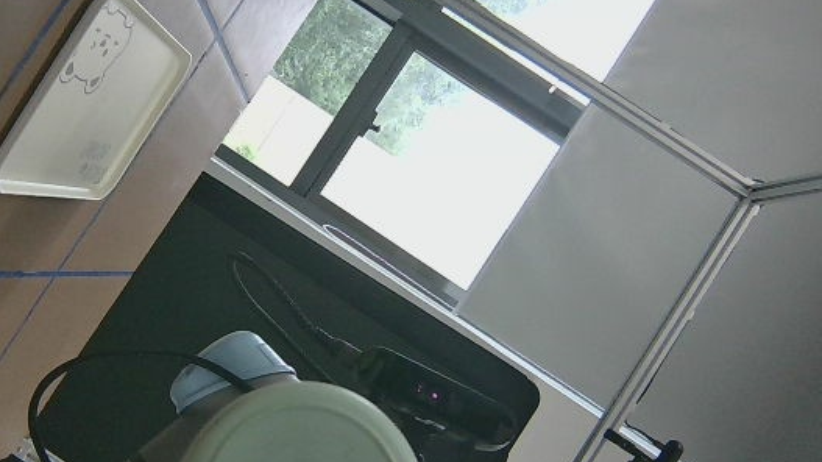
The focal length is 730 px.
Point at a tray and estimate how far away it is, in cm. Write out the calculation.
Pixel: (116, 74)
Edges: (39, 195), (152, 18)
Span in the image = √((152 - 39)² + (195 - 18)²) = 210 px
True span ≈ 22.3 cm
Distance from the camera = focal length × true span / span in the image = 730 × 22.3 / 210 = 77.5 cm
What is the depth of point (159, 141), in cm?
105.6
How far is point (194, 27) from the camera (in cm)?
90.5
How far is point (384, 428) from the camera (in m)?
0.394
